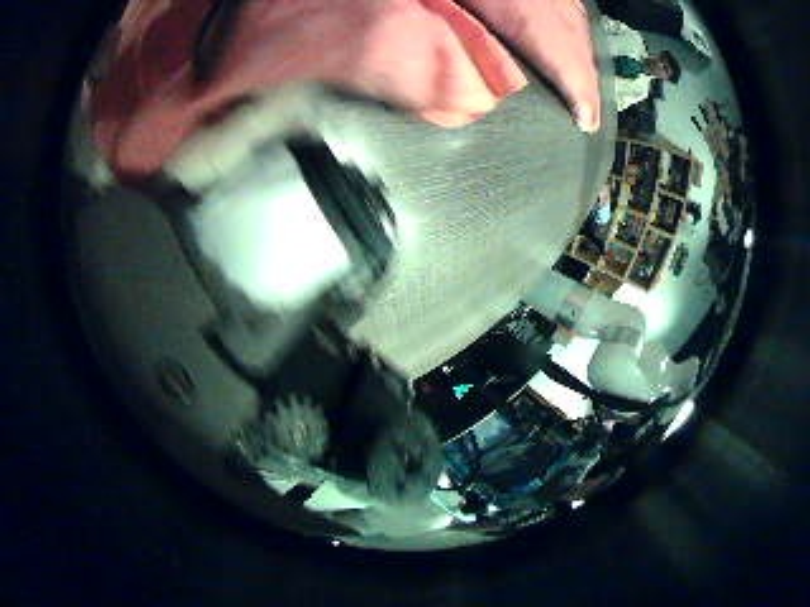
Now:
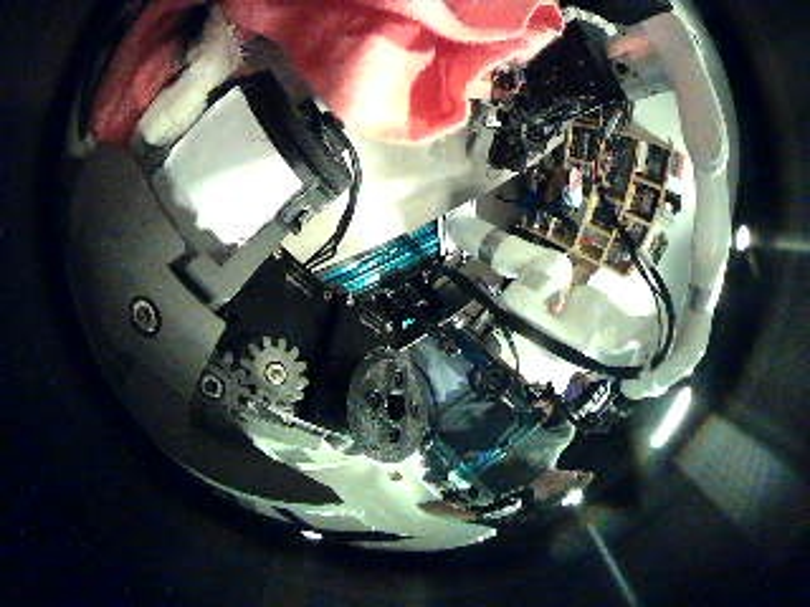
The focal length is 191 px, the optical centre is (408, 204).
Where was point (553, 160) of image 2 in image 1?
hidden
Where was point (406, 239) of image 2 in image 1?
hidden
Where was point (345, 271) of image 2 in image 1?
hidden
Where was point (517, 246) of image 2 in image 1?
[601, 308]
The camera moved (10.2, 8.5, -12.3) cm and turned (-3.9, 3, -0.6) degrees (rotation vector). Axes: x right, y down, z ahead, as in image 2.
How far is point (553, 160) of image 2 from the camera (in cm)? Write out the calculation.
Same point in image 1: hidden, so can't triangulate
Depth by eye ≈ 186.5 cm
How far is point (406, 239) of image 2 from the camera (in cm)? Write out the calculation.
Same point in image 1: hidden, so can't triangulate
Depth by eye ≈ 46.3 cm
